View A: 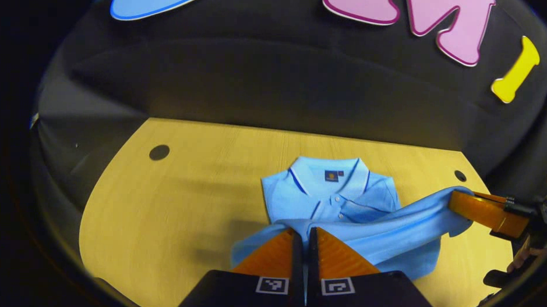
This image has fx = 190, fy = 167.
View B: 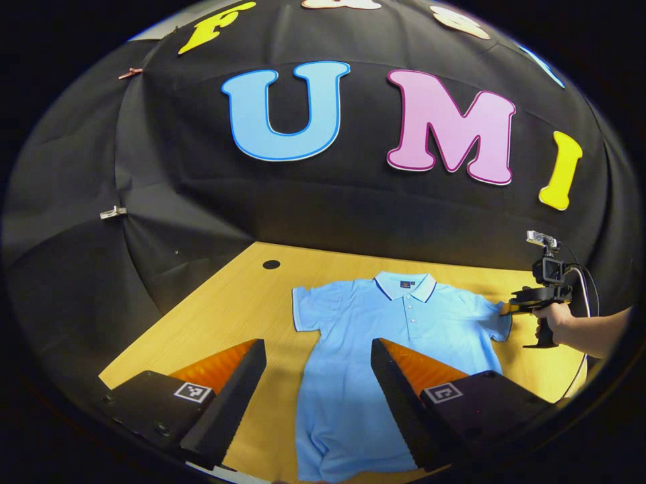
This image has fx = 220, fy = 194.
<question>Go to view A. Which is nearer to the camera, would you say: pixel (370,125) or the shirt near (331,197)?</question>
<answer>The shirt near (331,197).</answer>
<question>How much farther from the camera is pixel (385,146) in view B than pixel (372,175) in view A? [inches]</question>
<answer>3.2 in.</answer>
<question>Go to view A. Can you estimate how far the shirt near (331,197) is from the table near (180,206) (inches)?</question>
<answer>Roughly 10.8 in.</answer>
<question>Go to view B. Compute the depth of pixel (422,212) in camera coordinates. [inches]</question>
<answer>Roughly 20.8 in.</answer>
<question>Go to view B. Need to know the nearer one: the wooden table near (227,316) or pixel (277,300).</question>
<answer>The wooden table near (227,316).</answer>
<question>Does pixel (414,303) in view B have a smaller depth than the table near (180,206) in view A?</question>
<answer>No.</answer>
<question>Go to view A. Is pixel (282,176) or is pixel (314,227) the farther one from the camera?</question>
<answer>Pixel (282,176).</answer>
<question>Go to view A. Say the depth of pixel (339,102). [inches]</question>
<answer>Roughly 13.2 in.</answer>
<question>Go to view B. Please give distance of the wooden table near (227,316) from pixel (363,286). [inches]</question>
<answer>Roughly 13.4 in.</answer>
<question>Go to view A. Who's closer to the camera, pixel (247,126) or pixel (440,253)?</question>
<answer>Pixel (440,253).</answer>
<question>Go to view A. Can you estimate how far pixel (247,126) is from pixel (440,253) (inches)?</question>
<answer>Roughly 22.1 in.</answer>
